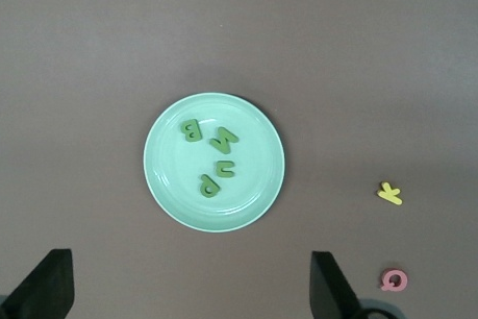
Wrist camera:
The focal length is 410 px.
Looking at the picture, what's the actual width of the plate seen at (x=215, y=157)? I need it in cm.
Around 19.8 cm across.
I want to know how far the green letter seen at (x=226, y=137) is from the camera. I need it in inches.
22.8 in from the camera.
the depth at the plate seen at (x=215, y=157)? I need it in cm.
Estimated at 58.8 cm.
